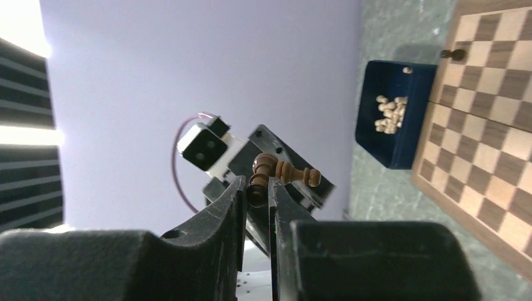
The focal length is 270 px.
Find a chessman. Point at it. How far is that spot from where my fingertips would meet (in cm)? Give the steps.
Where the fingertips would meet: at (260, 183), depth ≈ 14.9 cm
Chessman: at (392, 108), depth ≈ 56.3 cm
Forward = object depth - fingertip depth = 56.3 - 14.9 = 41.4 cm
Right of the fingertips ≈ 25.8 cm
Down from the fingertips ≈ -10.4 cm
Straight-line distance = √(forward² + right² + down²) = √(41.4² + 25.8² + (-10.4)²) = 49.9 cm
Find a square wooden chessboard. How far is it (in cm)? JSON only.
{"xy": [472, 169], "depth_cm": 34.6}
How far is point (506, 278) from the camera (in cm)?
32.4
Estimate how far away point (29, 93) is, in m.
2.159
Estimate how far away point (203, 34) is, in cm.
74.7
